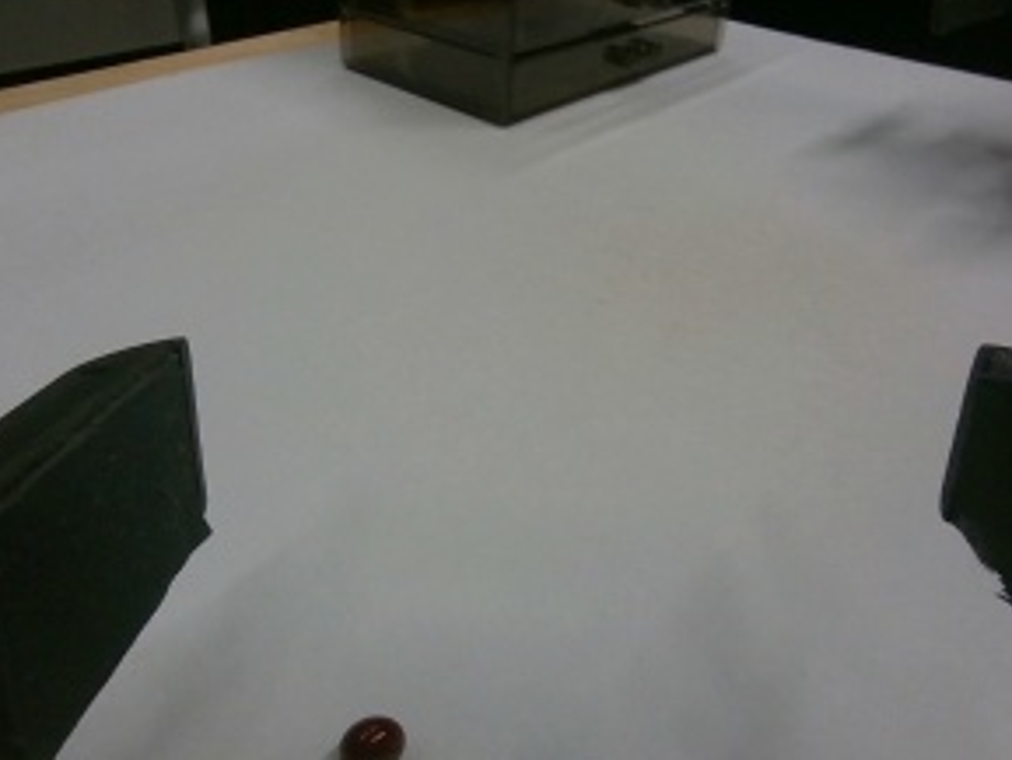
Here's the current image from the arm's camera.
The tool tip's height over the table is 0.072 m.
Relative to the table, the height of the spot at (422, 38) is 0.031 m.
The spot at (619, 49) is 0.022 m above the table.
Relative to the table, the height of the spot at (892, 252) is 0.000 m.
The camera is 0.145 m above the table.
